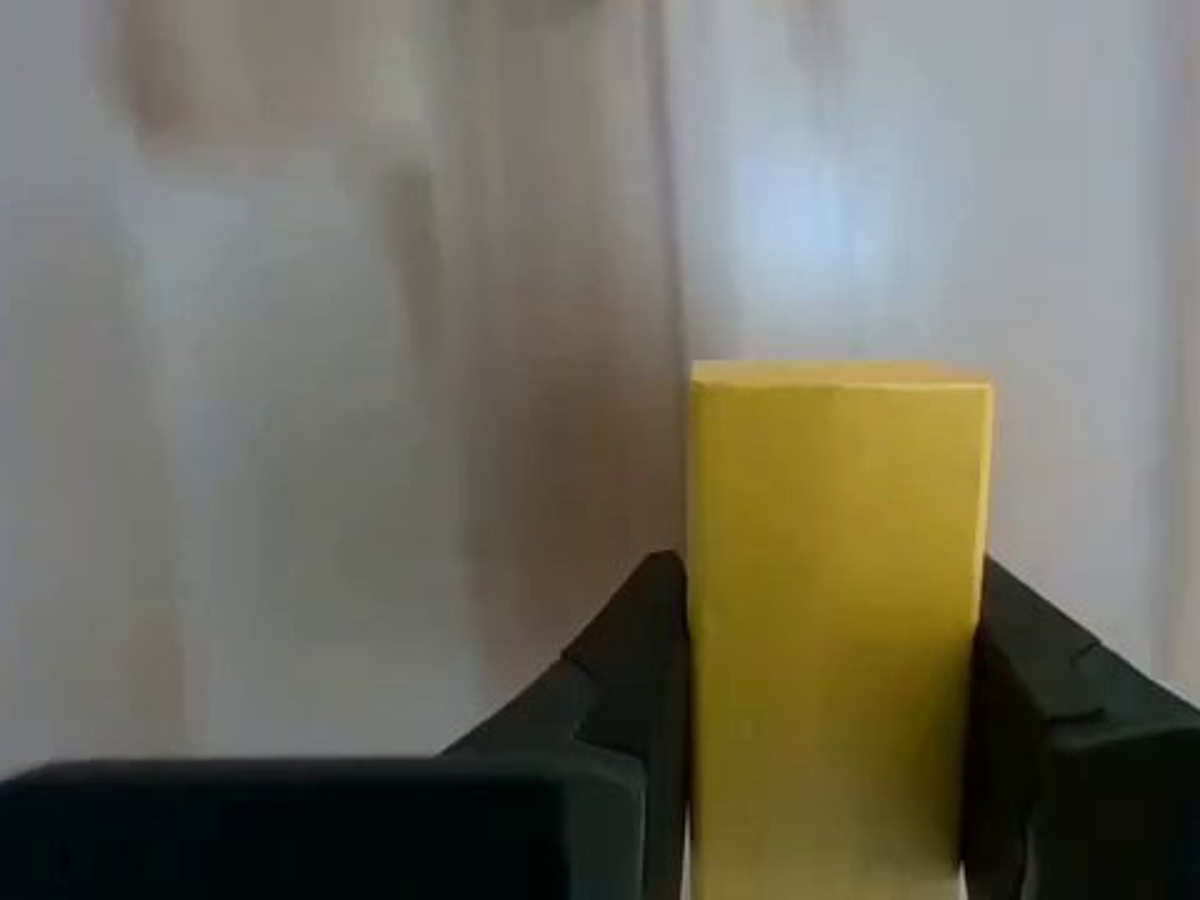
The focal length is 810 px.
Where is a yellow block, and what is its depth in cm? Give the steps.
Location: (836, 446)
Edge pixels: (691, 631), (973, 631)
Size in pixels = 973 - 691 = 282 px
True size ≈ 2.8 cm
Depth = focal length · true size / size in pixels = 810 · 2.8 / 282 = 8.0 cm
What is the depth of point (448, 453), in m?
0.12
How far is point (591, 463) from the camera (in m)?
0.12
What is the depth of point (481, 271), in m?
0.12
